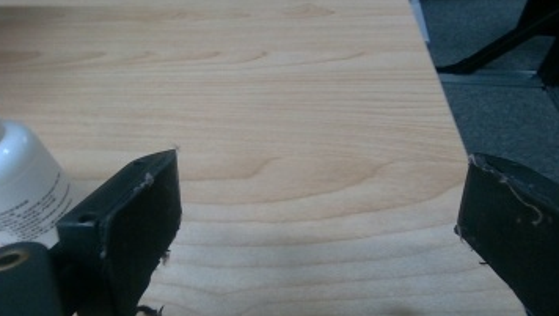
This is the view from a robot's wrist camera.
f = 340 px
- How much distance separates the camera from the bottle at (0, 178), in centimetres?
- about 8.8 cm
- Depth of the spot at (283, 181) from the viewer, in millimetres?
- about 154 mm
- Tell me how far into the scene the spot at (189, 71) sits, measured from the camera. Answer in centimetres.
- about 22.1 cm
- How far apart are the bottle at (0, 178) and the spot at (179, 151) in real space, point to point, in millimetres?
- about 87 mm
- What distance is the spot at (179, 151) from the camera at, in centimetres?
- about 17.2 cm
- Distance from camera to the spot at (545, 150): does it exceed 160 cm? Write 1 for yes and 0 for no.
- 0
